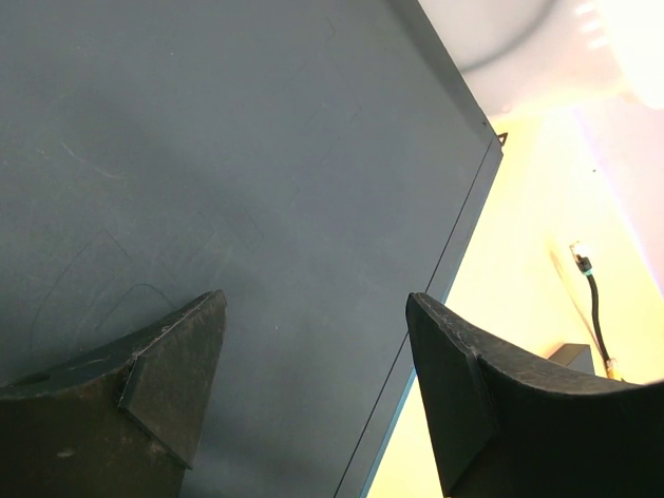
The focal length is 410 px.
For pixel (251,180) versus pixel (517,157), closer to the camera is pixel (251,180).
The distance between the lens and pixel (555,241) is 48.3 cm.
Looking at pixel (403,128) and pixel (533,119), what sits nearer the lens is pixel (403,128).
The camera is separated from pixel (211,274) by 15.5 cm.
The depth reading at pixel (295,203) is 18.6 cm.
